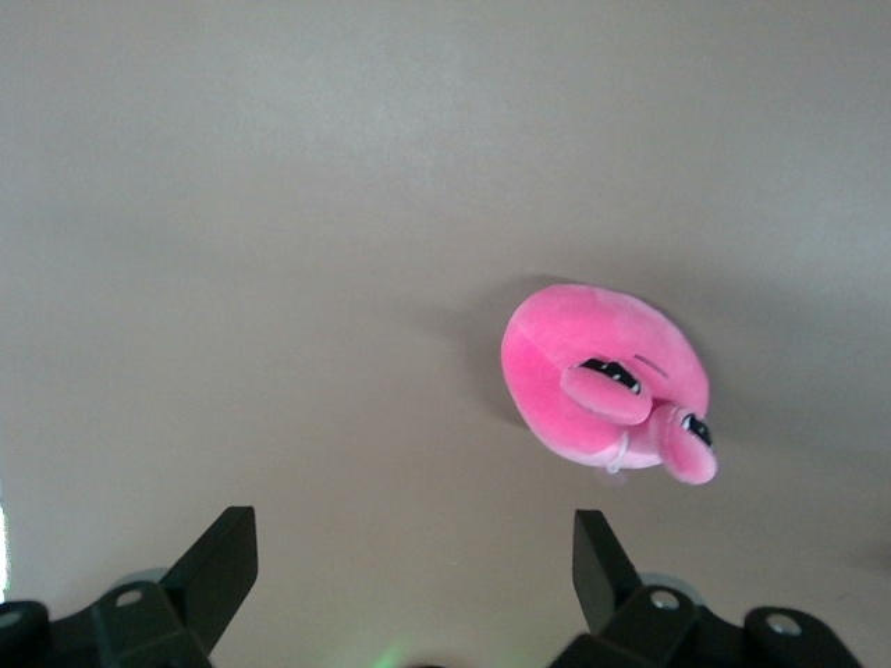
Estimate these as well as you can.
TCP correction for the hot-pink round plush toy at (603,377) - 11.5 cm right / 1.9 cm up.
TCP to the hot-pink round plush toy at (603,377) along tool axis - 20.5 cm.
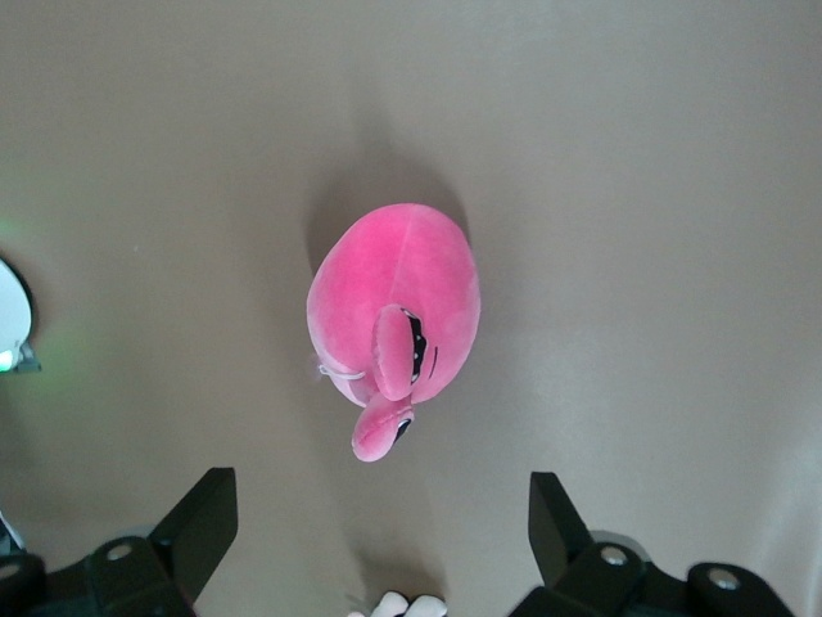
TCP to the toy at (392,323) along tool axis - 17.4 cm.
